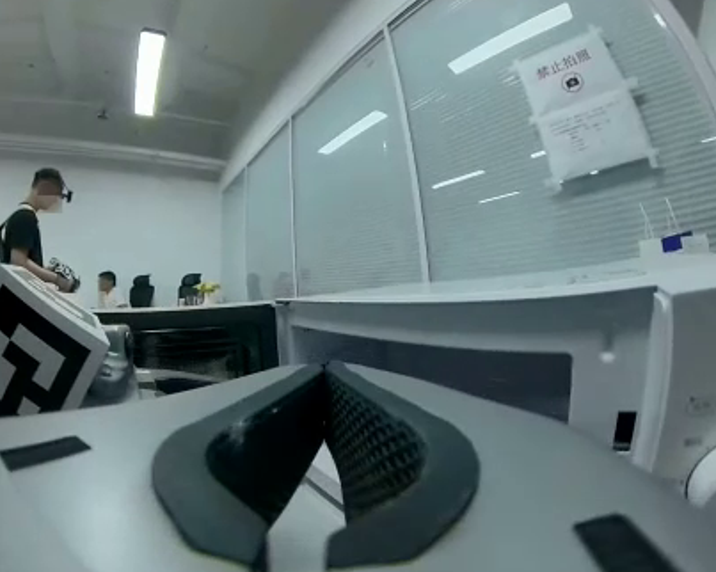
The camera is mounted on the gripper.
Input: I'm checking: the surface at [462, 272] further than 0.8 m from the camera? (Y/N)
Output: Y
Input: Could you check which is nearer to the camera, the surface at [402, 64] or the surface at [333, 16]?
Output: The surface at [402, 64]
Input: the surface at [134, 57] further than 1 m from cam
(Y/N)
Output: Y
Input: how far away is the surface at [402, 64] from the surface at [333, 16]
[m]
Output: 1.00 m
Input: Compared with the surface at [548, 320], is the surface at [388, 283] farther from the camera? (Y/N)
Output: Y
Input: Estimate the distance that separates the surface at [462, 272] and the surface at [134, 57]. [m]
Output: 3.83 m
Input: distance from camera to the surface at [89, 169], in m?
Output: 2.25 m
